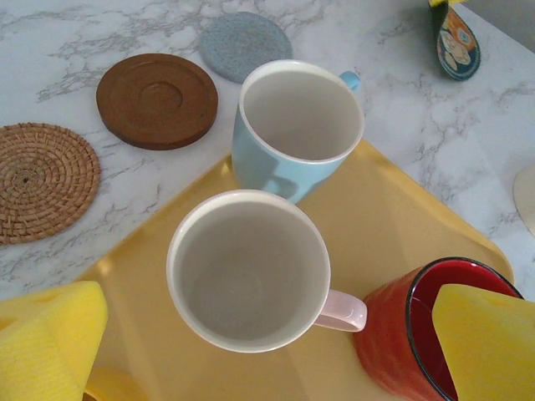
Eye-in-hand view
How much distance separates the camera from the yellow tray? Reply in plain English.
Depth: 12.0 in.

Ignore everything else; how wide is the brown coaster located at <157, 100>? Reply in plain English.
roughly 4.3 in

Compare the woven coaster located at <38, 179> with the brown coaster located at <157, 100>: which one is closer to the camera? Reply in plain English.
The woven coaster is nearer.

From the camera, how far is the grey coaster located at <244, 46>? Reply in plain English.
14.4 in, roughly.

